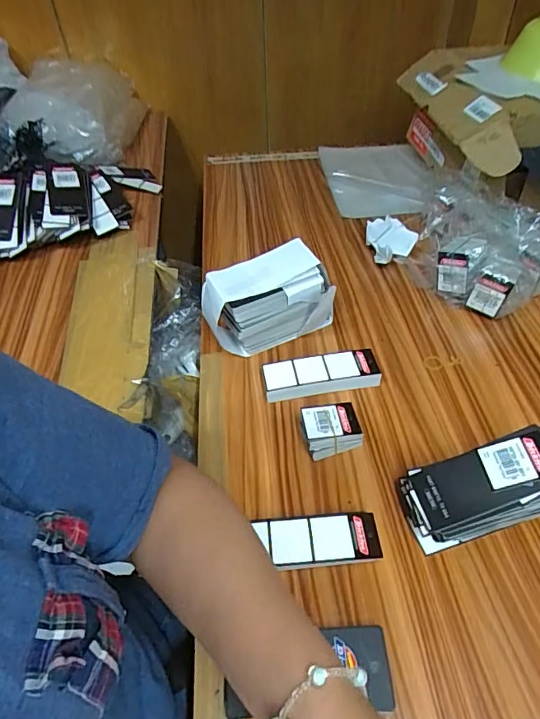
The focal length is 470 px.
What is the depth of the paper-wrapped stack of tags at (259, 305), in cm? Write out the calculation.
Endpoints: (206, 321), (327, 275)
Real size ≈ 14.5 cm
Apparent size = √((327 − 206)² + (321 − 275)²) = 129 px
Distance from the camera = focal length × real size ÷ apparent size = 470 × 14.5 ÷ 129 = 52.8 cm
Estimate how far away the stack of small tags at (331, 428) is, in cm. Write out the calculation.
Endpoints: (303, 436), (357, 419)
Real size ≈ 5.4 cm
Apparent size = √((357 − 303)² + (436 − 419)²) = 57 px
Distance from the camera = focal length × real size ÷ apparent size = 470 × 5.4 ÷ 57 = 44.5 cm
